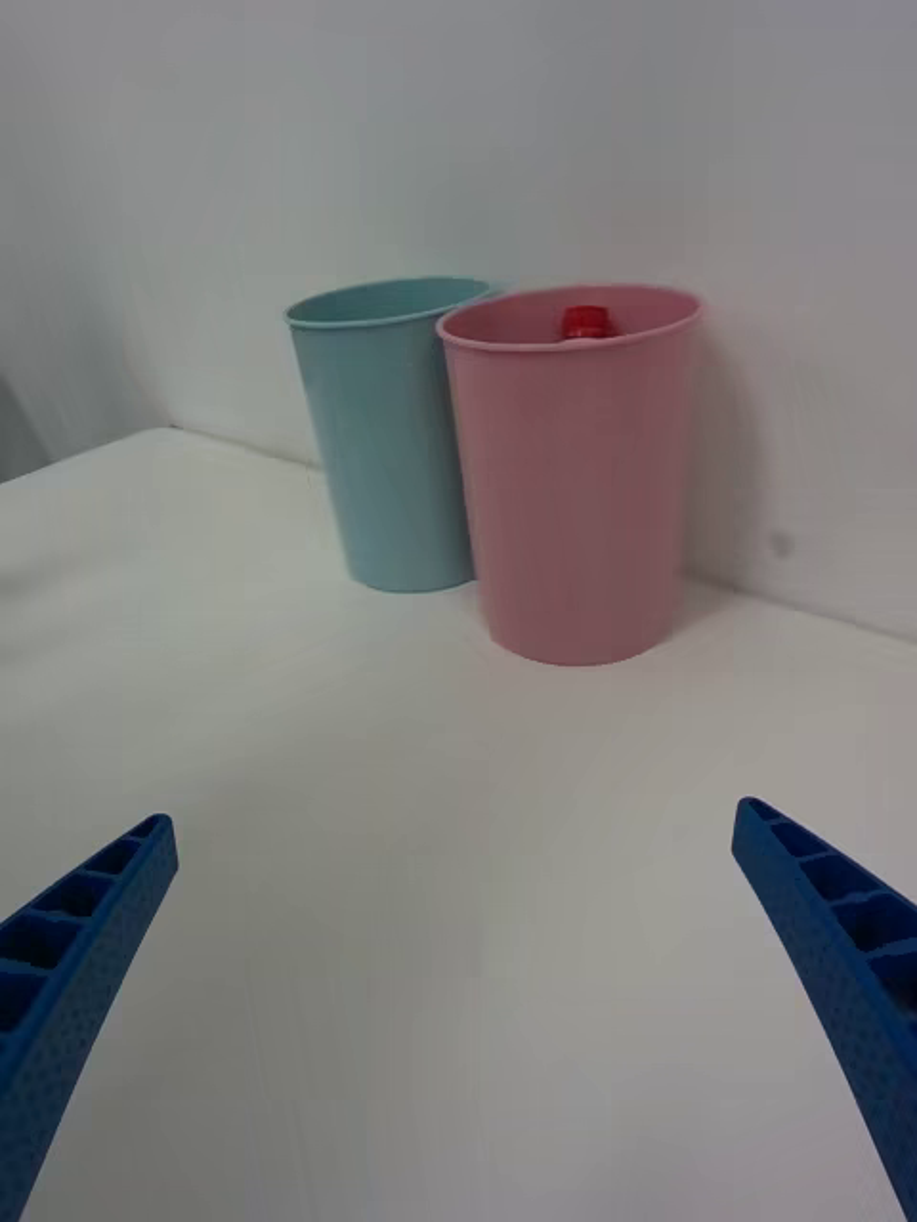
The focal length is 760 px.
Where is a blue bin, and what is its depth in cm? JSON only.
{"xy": [373, 379], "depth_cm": 52.8}
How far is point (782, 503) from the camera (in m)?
0.523
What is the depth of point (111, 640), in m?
0.624
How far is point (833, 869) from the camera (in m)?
0.122
